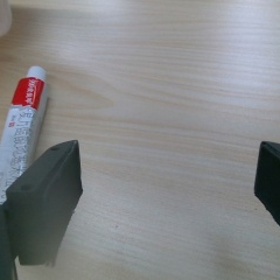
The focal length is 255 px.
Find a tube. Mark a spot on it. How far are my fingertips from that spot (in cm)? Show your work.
Where the fingertips would meet: pixel (165, 154), depth ~ 11.2 cm
Tube: pixel (18, 136), depth ~ 15.8 cm
Ahead = object depth - fingertip depth = 15.8 - 11.2 = 4.6 cm
Right of the fingertips ~ -8.8 cm
Down from the fingertips ~ -0.8 cm
Total distance = sqrt(ahead**2 + right**2 + down**2) = sqrt(4.6**2 + (-8.8)**2 + (-0.8)**2) = 10.0 cm
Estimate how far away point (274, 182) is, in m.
0.086
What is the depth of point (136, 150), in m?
0.169
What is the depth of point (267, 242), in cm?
13.0
